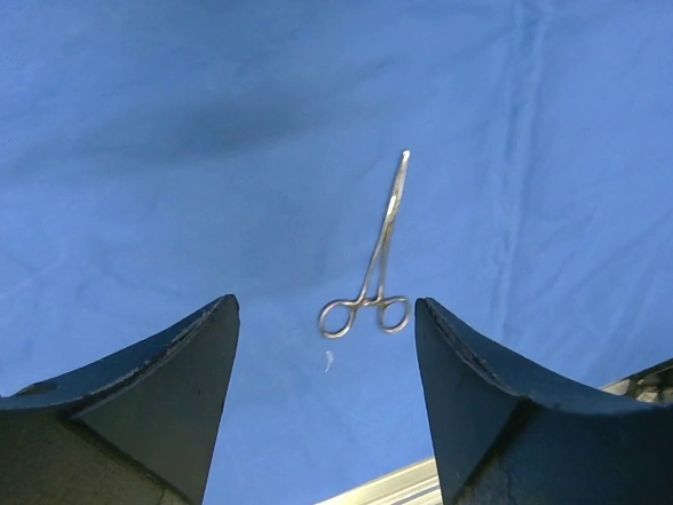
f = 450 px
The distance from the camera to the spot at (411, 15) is 21.7 centimeters.
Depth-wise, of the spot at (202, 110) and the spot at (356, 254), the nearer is the spot at (202, 110).
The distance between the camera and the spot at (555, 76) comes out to 26.0 centimeters.
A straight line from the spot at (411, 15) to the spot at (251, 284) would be 16.3 centimeters long.
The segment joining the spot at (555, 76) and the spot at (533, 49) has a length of 2.5 centimeters.
